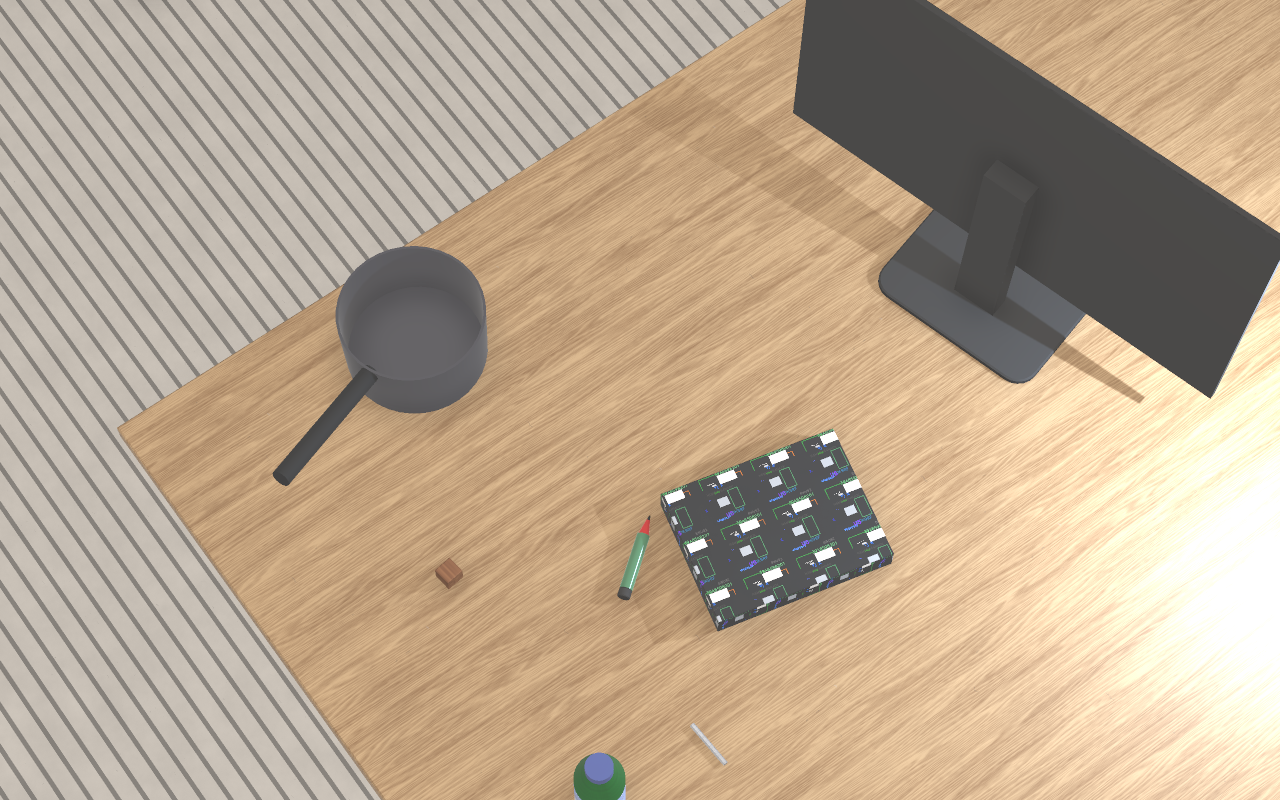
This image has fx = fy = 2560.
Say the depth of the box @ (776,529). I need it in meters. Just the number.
2.85
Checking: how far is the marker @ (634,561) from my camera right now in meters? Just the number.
2.85
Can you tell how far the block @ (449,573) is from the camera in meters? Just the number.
2.84
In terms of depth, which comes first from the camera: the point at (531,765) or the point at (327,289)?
point at (531,765)
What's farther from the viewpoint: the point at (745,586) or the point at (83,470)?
point at (83,470)
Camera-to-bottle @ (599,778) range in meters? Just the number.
2.63
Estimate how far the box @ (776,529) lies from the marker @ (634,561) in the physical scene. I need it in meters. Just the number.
0.16
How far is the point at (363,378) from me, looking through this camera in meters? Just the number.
2.85
